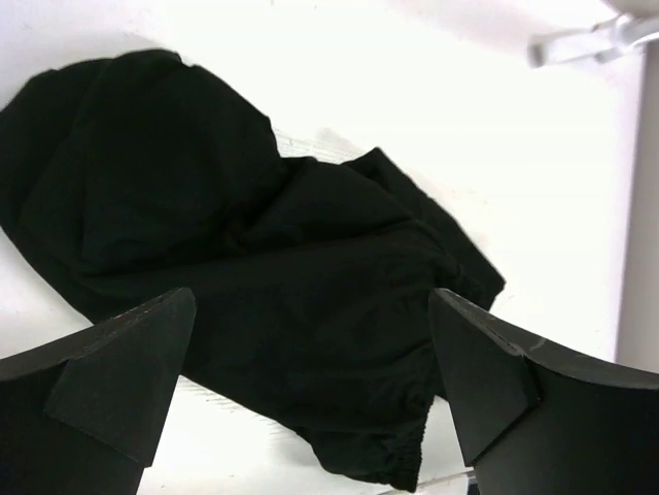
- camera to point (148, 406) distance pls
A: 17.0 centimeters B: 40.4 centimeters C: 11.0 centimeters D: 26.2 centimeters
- C
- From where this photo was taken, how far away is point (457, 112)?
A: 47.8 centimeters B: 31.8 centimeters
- A
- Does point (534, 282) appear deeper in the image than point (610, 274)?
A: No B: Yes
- A
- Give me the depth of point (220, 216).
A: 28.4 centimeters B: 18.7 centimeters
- A
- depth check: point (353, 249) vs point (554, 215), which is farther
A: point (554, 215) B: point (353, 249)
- A
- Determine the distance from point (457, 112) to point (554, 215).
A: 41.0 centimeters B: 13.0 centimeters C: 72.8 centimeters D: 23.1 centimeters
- D
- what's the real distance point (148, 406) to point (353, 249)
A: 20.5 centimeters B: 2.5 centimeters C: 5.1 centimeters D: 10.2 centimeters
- A
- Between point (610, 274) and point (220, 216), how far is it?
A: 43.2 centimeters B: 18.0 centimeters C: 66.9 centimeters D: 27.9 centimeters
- C
